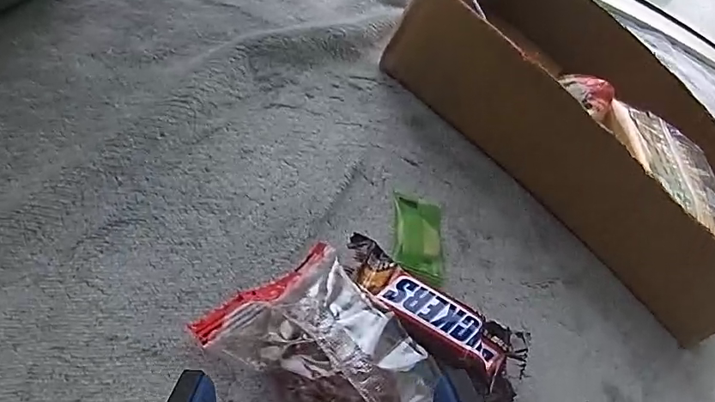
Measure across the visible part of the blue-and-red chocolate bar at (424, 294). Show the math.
Actual size ≈ 7.4 cm
Edges: (362, 235), (505, 370)
Apparent size = √((505 - 362)² + (370 - 235)²) = 197 px
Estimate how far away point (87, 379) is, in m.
0.15
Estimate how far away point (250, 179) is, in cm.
20.6
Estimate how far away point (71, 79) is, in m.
0.20
